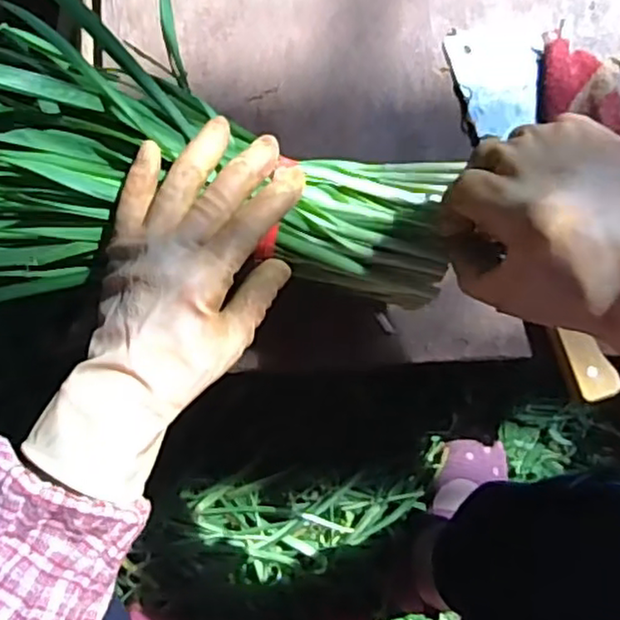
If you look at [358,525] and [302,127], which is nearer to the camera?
[302,127]

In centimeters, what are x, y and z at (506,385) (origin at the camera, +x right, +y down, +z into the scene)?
(22.6, 8.9, 81.3)

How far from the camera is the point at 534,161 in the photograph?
1.078 ft

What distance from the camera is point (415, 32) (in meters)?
0.497

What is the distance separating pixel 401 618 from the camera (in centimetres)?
79.4

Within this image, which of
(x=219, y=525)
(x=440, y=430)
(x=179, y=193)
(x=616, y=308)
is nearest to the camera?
(x=616, y=308)

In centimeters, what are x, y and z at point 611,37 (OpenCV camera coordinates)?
(21.6, -19.8, 51.7)

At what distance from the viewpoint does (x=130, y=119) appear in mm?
366

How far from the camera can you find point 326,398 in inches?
30.33

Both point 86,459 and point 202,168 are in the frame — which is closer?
point 86,459

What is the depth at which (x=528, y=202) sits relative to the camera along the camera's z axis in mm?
314

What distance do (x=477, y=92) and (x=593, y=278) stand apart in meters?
0.227

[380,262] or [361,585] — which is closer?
[380,262]

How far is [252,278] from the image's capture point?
0.385 meters

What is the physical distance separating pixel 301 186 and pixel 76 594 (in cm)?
25.1

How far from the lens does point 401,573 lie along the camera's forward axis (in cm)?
76.9

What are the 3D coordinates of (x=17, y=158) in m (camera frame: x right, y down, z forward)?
(-0.172, -0.089, 0.368)

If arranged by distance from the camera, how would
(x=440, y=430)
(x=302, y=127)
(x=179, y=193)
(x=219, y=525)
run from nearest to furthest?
(x=179, y=193)
(x=302, y=127)
(x=219, y=525)
(x=440, y=430)

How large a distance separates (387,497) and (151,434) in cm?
44.4

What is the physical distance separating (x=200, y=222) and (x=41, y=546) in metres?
0.188

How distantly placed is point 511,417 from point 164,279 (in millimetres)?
609

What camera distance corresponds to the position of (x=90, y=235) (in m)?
0.383

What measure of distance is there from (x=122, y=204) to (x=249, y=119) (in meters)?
0.144
